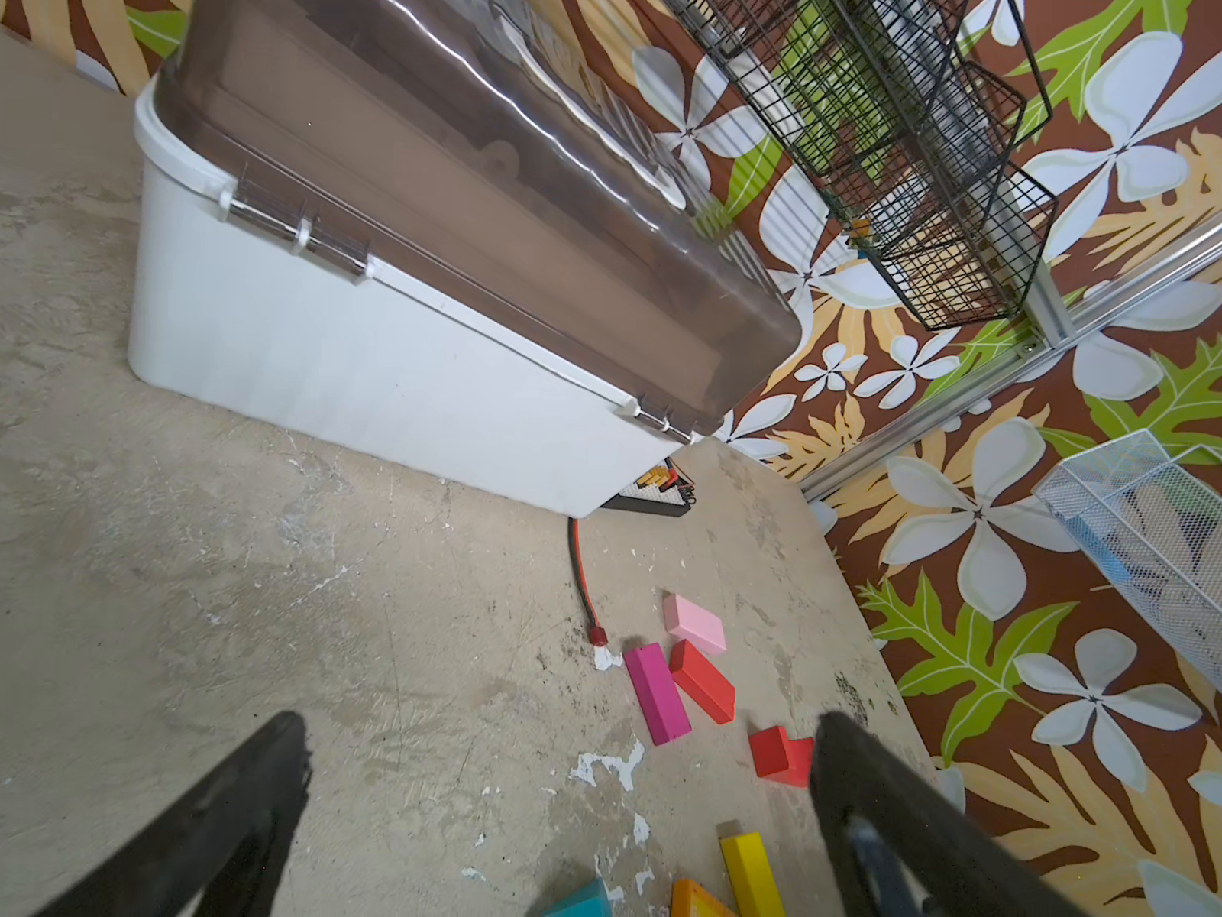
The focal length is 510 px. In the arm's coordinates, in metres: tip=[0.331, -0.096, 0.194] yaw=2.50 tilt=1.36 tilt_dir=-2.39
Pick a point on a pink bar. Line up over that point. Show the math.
Pink bar: at (667, 720)
Spot straight below the gripper: (249, 908)
Error right in the image ~ 0.230 m
Error up in the image ~ 0.110 m
Image right, in the arm's axes = (cos(yaw), sin(yaw)) = (cos(2.50), sin(2.50)) = (-0.801, 0.598)
Image up, in the arm's axes = (-sin(yaw), cos(yaw)) = (-0.598, -0.801)
Move = error right * image right + error up * image up = 0.230 * (-0.801, 0.598) + 0.110 * (-0.598, -0.801) = (-0.250, 0.049) m
Target = tip + move = (0.331, -0.096) + (-0.250, 0.049) = (0.081, -0.047) m
Length of the move = sqrt((-0.250)**2 + 0.049**2) = 0.255 m
Lined up to begin with (within 0.02 m)? 0.255 >= 0.02, so no
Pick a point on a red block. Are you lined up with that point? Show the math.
Red block: at (703, 682)
Spot straight below the gripper: (249, 908)
Error right in the image ~ 0.276 m
Error up in the image ~ 0.147 m
Image right, in the arm's axes = (cos(yaw), sin(yaw)) = (cos(2.50), sin(2.50)) = (-0.801, 0.598)
Image up, in the arm's axes = (-sin(yaw), cos(yaw)) = (-0.598, -0.801)
Move = error right * image right + error up * image up = 0.276 * (-0.801, 0.598) + 0.147 * (-0.598, -0.801) = (-0.309, 0.047) m
Target = tip + move = (0.331, -0.096) + (-0.309, 0.047) = (0.022, -0.049) m
Length of the move = sqrt((-0.309)**2 + 0.047**2) = 0.313 m
Lined up (within 0.02 m)? 0.313 >= 0.02, so no
